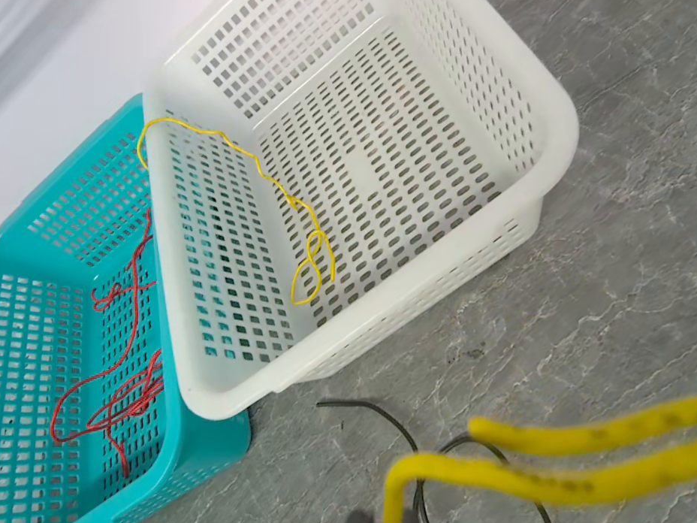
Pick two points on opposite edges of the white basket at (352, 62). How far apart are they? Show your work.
True size ≈ 26.4 cm
Edges: (164, 277), (498, 14)
Apparent size = √((498 - 164)² + (277 - 14)²) = 425 px
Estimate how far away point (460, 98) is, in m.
0.39
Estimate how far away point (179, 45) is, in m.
0.47
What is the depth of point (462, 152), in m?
0.39
